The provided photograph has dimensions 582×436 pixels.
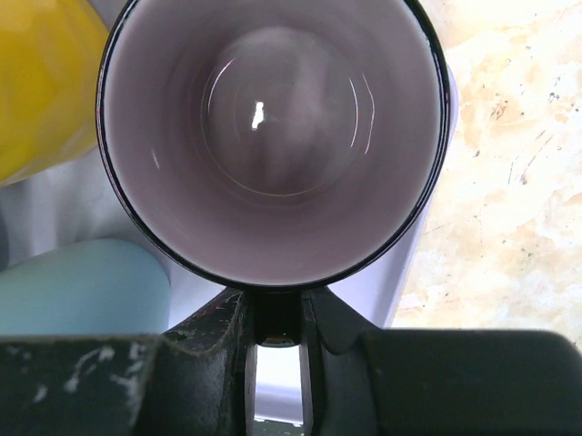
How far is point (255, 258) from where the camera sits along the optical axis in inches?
4.13

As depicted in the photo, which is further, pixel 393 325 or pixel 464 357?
pixel 393 325

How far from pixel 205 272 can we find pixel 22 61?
0.08 meters

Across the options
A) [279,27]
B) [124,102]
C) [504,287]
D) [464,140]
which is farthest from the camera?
[504,287]

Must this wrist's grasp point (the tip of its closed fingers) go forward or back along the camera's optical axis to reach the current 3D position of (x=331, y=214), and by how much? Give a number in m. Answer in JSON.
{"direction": "back", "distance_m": 0.030}

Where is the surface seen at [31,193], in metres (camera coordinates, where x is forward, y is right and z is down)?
(0.181, -0.134, -0.014)

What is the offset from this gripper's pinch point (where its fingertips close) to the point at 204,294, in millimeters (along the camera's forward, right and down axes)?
(52, -45, 22)

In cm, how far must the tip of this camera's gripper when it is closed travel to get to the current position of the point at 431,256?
9.5

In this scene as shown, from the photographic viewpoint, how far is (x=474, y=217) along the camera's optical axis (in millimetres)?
190

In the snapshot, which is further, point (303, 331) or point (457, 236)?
point (457, 236)

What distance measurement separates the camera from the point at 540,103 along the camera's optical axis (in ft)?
0.56

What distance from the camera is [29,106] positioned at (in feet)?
0.34

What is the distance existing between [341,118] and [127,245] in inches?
4.92

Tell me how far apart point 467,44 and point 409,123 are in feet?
0.31

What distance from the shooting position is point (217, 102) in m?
0.13

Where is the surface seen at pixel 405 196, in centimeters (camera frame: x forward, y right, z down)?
(9.8, 3.1, -0.7)

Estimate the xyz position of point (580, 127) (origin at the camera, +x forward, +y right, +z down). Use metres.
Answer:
(0.176, 0.144, -0.047)

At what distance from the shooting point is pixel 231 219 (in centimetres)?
12.1

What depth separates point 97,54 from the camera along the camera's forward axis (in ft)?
0.44

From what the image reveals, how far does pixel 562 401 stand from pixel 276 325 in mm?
93

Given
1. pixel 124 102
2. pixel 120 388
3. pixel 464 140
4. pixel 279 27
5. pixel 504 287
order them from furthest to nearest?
pixel 504 287 → pixel 464 140 → pixel 279 27 → pixel 124 102 → pixel 120 388

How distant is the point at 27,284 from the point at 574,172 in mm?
250

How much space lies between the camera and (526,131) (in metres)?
0.18

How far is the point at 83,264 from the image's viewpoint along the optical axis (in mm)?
147

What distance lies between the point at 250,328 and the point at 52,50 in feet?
0.34

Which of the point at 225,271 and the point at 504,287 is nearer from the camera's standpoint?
the point at 225,271

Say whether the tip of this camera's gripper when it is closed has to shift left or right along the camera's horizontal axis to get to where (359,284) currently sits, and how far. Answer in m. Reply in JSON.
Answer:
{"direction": "right", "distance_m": 0.042}
